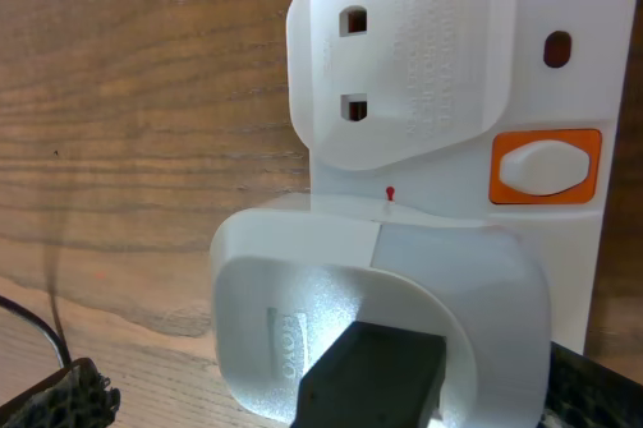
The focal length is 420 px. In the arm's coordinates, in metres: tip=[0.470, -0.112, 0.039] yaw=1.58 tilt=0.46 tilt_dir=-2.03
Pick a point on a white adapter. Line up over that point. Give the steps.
White adapter: at (455, 93)
Going straight down, the gripper lands at: (288, 380)
Error right in the picture ≈ 0.030 m
Error up in the picture ≈ 0.064 m
Picture right, in the arm's axes = (cos(yaw), sin(yaw)) = (cos(1.58), sin(1.58)) = (-0.009, 1.000)
Picture up, in the arm's axes = (-sin(yaw), cos(yaw)) = (-1.000, -0.009)
Move = error right * picture right + error up * picture up = 0.030 * (-0.009, 1.000) + 0.064 * (-1.000, -0.009) = (-0.064, 0.029) m
Goal = tip + move = (0.470, -0.112) + (-0.064, 0.029) = (0.406, -0.083) m
Distance to move = sqrt((-0.064)^2 + 0.029^2) = 0.070 m
Already lined up (within 0.02 m)? 0.070 >= 0.02, so no
